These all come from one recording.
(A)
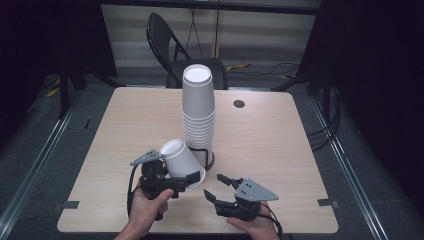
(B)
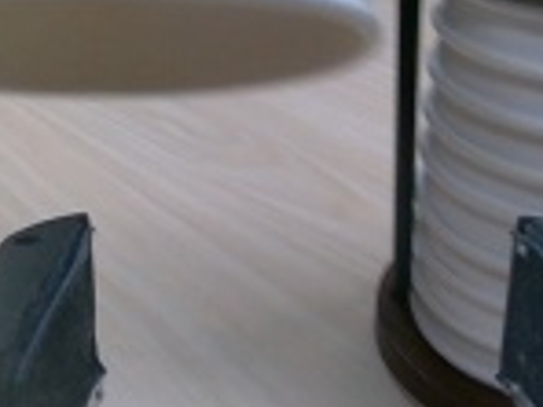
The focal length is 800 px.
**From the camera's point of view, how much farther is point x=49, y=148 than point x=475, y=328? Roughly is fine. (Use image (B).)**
16 cm

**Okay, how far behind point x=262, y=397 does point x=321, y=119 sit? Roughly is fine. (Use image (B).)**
17 cm

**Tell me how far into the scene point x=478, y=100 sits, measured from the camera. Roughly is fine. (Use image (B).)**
20 cm

